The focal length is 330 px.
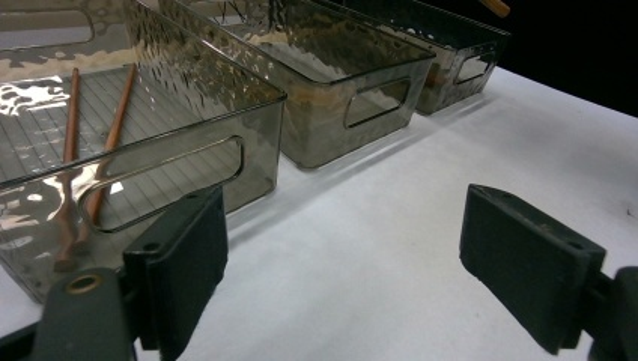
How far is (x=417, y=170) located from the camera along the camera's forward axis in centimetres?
28.9

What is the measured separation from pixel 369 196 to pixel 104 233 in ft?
0.57

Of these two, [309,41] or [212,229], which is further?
[309,41]

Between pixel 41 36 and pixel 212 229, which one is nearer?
pixel 212 229

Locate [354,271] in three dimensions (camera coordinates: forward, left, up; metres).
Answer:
(0.199, -0.021, -0.055)

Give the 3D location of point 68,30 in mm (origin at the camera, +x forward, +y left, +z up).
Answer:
(312, 241, 145)

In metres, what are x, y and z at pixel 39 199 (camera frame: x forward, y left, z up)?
(0.127, 0.109, -0.007)

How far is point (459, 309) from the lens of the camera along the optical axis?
189 millimetres

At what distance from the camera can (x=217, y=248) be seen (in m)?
0.09

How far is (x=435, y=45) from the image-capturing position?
33.0 cm

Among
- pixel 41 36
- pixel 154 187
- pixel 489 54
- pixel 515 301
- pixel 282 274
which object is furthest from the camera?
pixel 489 54

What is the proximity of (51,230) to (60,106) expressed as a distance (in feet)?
0.68

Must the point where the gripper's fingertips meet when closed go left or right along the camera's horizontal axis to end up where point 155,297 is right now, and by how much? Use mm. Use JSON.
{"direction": "left", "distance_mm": 41}

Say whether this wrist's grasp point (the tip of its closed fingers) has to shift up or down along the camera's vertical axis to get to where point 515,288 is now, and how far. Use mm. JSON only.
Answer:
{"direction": "down", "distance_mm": 19}

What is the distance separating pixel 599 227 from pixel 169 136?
32.4cm

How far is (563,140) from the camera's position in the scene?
37.2 centimetres

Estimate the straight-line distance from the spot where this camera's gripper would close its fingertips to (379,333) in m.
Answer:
0.10

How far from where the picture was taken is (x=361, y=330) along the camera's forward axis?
17.2 centimetres

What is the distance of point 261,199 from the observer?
0.770 ft

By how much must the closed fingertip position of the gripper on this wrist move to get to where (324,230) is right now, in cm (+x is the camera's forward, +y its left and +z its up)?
(10.8, 0.6, -2.6)

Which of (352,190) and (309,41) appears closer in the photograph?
(352,190)

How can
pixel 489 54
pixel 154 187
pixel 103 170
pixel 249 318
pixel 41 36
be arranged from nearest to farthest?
pixel 103 170, pixel 249 318, pixel 154 187, pixel 41 36, pixel 489 54

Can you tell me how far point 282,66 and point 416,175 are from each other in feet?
0.47

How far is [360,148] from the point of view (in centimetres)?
30.2

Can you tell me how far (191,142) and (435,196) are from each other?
192mm

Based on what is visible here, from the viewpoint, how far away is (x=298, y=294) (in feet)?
0.60

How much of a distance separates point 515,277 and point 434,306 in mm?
120
